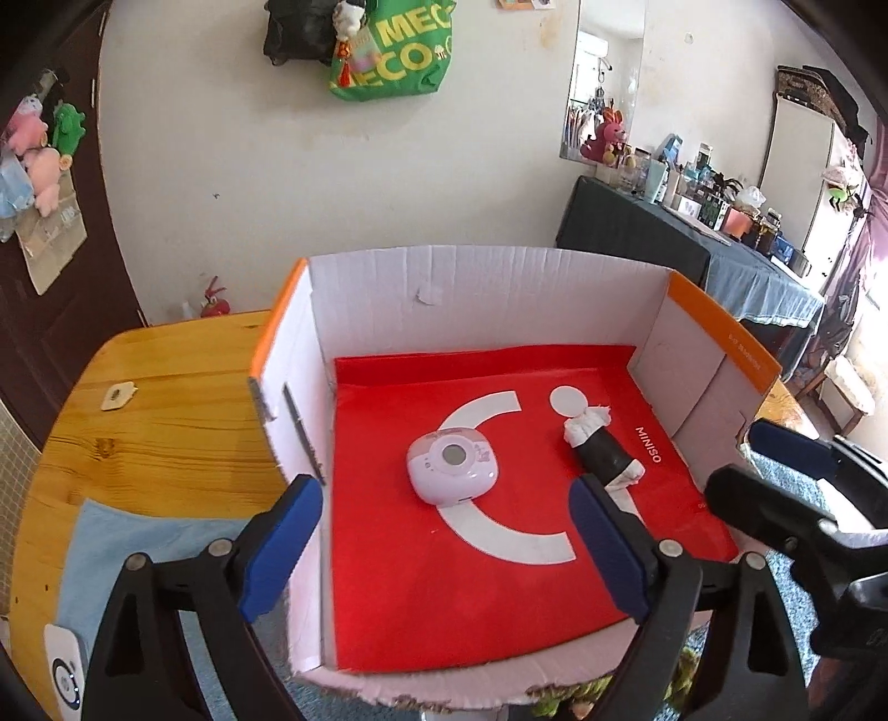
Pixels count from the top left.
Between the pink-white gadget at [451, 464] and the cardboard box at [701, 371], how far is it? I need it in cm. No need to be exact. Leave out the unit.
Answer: 20
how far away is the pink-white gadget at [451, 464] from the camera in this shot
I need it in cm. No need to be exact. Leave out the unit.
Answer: 19
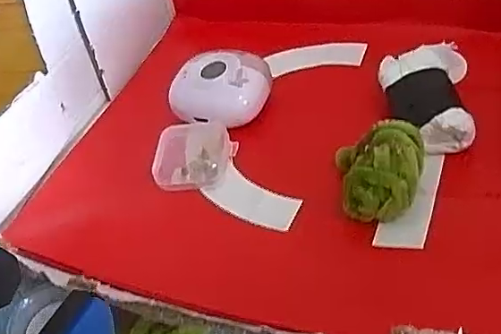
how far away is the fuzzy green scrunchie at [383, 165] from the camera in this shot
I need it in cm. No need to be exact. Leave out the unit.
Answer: 21
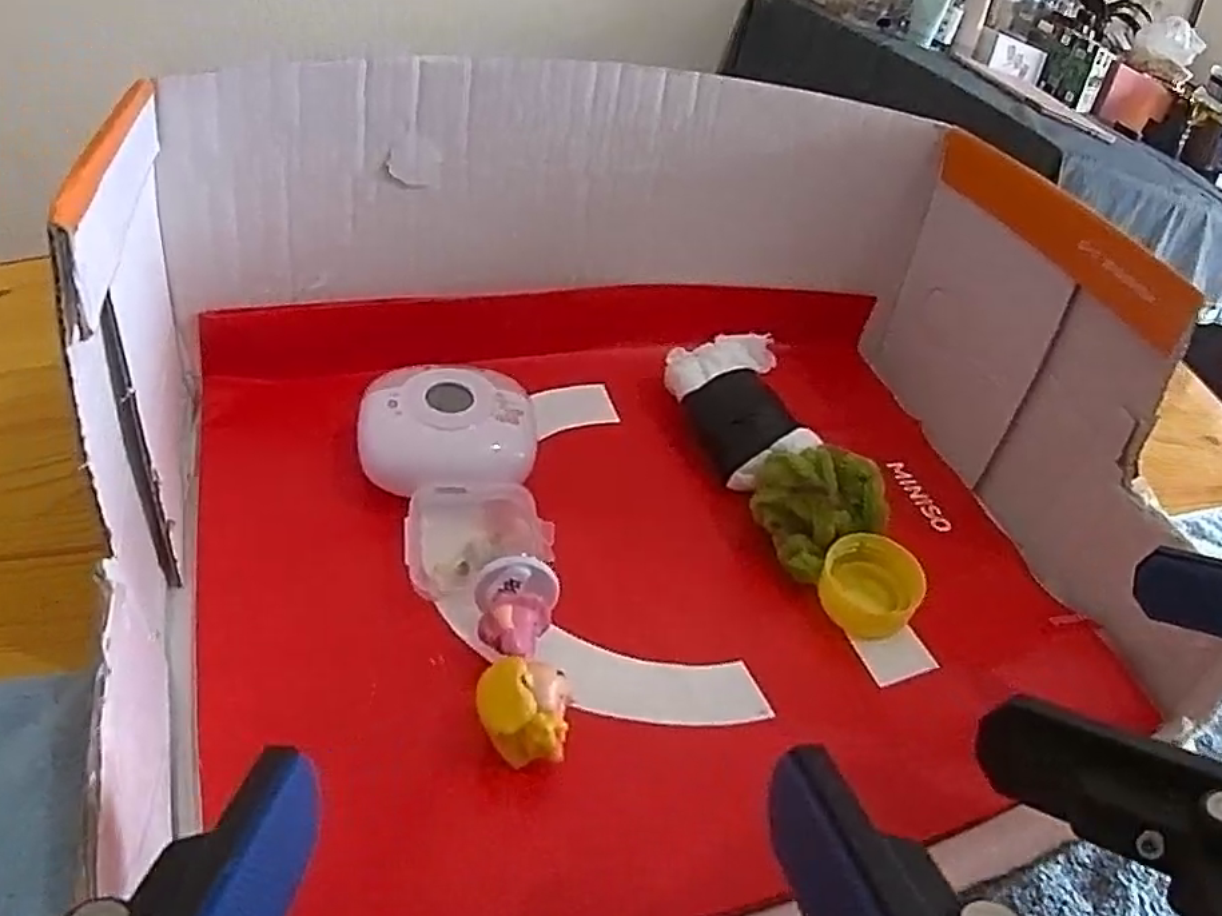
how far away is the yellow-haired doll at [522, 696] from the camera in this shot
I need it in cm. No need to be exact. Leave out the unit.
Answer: 17
